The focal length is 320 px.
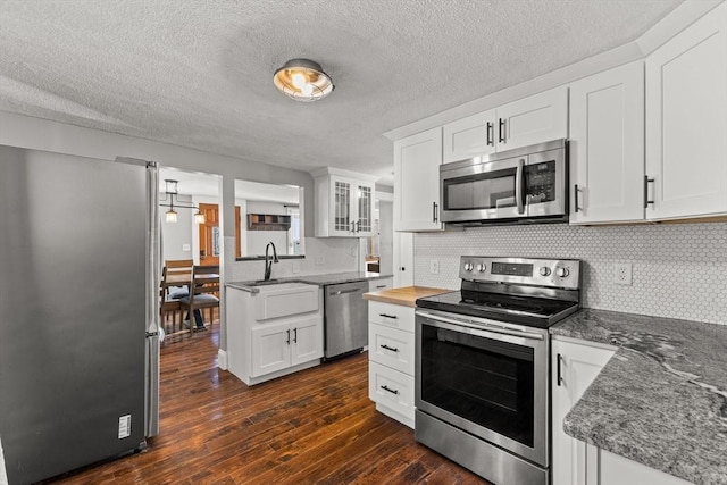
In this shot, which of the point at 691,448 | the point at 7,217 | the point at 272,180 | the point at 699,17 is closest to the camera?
the point at 691,448

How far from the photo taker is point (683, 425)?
2.20ft

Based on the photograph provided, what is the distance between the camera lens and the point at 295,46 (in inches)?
60.2

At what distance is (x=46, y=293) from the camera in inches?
66.6

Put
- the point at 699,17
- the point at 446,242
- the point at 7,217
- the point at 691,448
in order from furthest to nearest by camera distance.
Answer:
the point at 446,242 → the point at 7,217 → the point at 699,17 → the point at 691,448

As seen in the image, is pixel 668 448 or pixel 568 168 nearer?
pixel 668 448

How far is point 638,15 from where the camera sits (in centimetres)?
131

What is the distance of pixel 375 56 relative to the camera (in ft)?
5.35

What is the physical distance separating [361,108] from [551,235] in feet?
5.03

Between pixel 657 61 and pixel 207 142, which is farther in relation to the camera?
pixel 207 142

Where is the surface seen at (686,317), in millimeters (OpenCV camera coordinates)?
(1607, 373, 1598)

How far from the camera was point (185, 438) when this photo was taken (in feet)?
7.02

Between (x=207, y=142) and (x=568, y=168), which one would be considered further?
(x=207, y=142)

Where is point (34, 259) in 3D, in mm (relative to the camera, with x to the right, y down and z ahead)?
(-1703, 88, 1663)

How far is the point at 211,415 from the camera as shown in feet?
8.01

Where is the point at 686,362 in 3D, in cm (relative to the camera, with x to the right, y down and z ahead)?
(106, 40, 106)

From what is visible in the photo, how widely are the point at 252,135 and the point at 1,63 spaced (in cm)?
147

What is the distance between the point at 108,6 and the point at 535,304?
2.42 metres

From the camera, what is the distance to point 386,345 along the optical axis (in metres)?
2.36

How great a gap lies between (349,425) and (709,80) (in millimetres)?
2610

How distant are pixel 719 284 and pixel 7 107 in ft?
14.2

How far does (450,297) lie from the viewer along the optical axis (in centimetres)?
216

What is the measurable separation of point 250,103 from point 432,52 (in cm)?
126
